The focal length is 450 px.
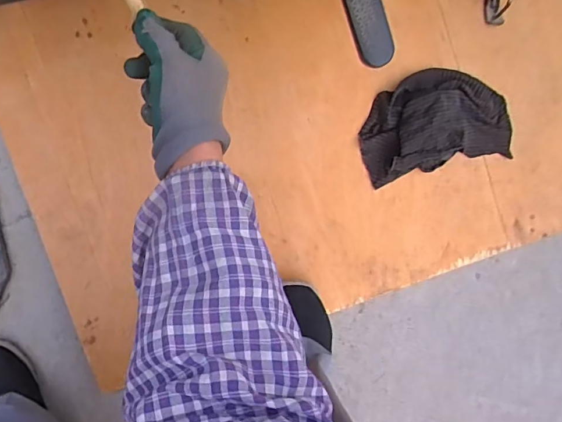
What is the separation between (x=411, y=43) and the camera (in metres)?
0.686

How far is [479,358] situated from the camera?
0.786m

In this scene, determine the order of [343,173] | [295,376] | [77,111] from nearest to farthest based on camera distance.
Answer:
[295,376]
[77,111]
[343,173]

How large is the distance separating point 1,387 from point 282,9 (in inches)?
26.61

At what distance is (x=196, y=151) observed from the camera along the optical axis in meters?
0.359

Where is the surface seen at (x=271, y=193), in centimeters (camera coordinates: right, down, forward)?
(-1.5, -2.6, 67.7)

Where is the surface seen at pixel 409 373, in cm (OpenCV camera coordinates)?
(21.0, 26.6, 75.8)

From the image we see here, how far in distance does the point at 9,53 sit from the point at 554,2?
2.676 feet

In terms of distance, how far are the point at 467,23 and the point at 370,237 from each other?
35.4cm

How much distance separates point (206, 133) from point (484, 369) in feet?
2.213

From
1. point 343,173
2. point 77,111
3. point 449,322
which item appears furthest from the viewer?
point 449,322

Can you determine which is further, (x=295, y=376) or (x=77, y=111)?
(x=77, y=111)

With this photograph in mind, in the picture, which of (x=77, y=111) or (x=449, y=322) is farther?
(x=449, y=322)

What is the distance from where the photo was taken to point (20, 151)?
0.618 meters

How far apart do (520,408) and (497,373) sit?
0.073m

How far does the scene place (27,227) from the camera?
25.74 inches

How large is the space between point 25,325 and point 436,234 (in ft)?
2.122

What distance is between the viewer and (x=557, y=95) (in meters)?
0.739

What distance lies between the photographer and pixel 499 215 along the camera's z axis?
734mm

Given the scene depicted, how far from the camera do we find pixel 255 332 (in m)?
0.301

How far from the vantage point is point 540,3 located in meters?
0.717

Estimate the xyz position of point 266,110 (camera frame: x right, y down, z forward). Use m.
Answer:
(-0.022, -0.149, 0.666)

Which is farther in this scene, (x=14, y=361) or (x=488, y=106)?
(x=488, y=106)
